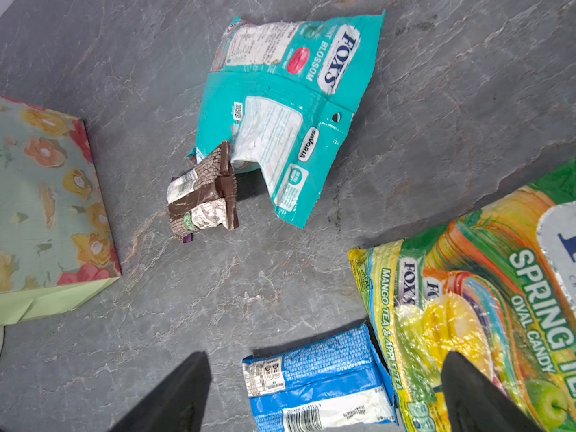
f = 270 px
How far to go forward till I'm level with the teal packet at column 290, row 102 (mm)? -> 118 millimeters
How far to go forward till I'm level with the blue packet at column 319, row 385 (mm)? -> 60 millimeters
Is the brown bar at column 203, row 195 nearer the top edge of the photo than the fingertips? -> yes
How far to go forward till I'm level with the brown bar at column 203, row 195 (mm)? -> 122 millimeters
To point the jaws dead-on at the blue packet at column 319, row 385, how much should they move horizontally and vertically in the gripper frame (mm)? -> left by 2 millimeters, then down by 105 millimeters
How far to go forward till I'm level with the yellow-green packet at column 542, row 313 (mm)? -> 34 millimeters
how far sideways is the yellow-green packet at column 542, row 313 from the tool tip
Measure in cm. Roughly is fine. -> right by 11 centimeters
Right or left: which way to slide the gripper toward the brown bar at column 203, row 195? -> left
